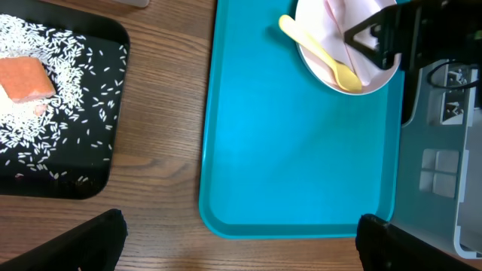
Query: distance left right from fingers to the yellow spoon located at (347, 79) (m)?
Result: Right: 0.154 meters.
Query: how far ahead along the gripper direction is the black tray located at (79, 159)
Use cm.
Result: Around 16.3 centimeters.
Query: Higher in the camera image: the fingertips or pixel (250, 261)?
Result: The fingertips.
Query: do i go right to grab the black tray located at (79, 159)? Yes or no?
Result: No.
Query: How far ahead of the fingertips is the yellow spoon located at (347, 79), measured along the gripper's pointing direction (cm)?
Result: Around 28.6 centimeters.
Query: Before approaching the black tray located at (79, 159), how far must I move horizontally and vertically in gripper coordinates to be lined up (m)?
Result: Left: 0.183 meters, then down: 0.071 meters.
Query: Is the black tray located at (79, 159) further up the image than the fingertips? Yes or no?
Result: Yes.
